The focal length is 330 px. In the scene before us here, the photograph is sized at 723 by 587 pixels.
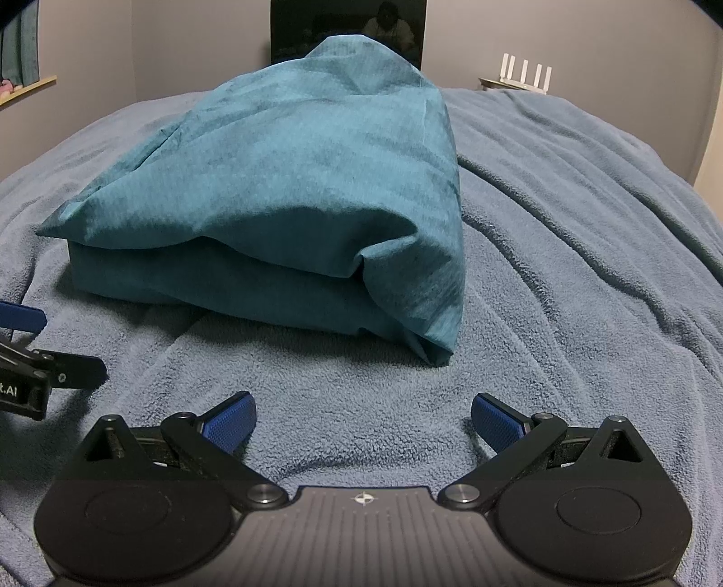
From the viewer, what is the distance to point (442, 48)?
1512 mm

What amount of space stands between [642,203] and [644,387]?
459mm

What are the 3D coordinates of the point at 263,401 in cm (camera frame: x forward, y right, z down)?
(16.9, -5.3, 4.4)

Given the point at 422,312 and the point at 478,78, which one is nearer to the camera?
the point at 422,312

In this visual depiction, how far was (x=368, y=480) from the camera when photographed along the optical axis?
0.475ft

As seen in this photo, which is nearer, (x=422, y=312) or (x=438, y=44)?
(x=422, y=312)

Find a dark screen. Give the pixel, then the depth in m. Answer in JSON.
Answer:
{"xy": [348, 28], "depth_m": 1.386}

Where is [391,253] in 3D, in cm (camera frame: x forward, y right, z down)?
(14.9, 1.1, -2.8)

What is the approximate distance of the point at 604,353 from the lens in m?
0.198

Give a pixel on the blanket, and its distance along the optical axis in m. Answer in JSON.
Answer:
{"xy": [587, 270], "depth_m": 0.263}

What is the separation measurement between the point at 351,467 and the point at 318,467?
0.051 ft

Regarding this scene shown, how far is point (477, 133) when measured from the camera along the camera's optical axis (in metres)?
0.526

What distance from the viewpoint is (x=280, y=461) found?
14.8 centimetres

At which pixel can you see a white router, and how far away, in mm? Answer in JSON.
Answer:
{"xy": [524, 75], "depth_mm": 1511}

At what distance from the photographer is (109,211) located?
15.8 centimetres

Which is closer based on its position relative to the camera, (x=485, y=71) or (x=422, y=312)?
(x=422, y=312)

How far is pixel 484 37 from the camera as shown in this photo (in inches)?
55.46

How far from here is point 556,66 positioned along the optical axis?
141.5 centimetres

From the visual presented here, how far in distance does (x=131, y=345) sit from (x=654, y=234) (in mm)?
597

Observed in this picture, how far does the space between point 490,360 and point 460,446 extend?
59 mm
